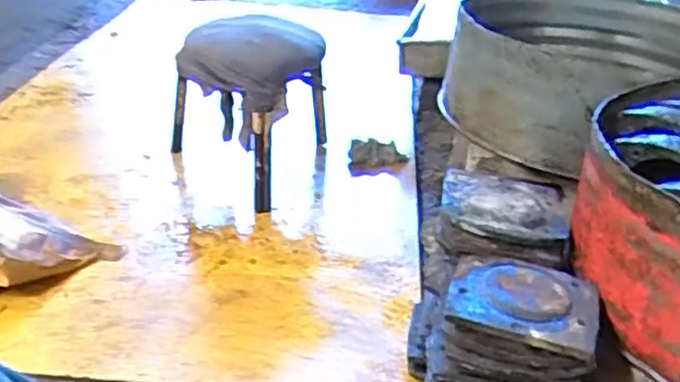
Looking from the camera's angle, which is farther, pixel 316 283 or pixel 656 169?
pixel 316 283

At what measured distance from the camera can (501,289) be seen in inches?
30.66

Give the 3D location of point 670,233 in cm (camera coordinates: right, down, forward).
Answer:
(32.0, 4.1, 68.3)

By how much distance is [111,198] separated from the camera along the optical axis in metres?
1.388

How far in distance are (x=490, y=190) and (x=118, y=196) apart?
796 millimetres

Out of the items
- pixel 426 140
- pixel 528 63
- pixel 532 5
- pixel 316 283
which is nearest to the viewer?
pixel 528 63

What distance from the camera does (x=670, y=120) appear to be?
0.864m

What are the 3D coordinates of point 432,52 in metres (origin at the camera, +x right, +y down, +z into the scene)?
(0.188, -0.280, 1.428)

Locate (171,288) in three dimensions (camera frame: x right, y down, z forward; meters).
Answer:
(-0.275, 0.160, 1.152)

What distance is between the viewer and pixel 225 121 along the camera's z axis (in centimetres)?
135.0

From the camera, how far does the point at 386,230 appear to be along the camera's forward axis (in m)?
1.468

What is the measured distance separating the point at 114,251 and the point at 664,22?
110.8 cm

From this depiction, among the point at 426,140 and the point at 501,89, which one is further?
the point at 426,140

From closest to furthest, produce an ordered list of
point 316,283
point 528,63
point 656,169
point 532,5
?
point 656,169, point 528,63, point 316,283, point 532,5

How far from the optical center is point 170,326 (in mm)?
1073

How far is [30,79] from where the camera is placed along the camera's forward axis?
1.711 m

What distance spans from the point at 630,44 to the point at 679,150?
1.948 feet

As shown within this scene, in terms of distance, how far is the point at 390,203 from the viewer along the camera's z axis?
147.2 cm

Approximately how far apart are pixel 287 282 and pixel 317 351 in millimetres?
173

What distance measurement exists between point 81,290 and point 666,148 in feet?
2.866

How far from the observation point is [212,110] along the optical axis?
136.2 centimetres

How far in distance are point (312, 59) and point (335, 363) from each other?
0.523m

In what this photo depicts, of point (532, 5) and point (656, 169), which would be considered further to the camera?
point (532, 5)
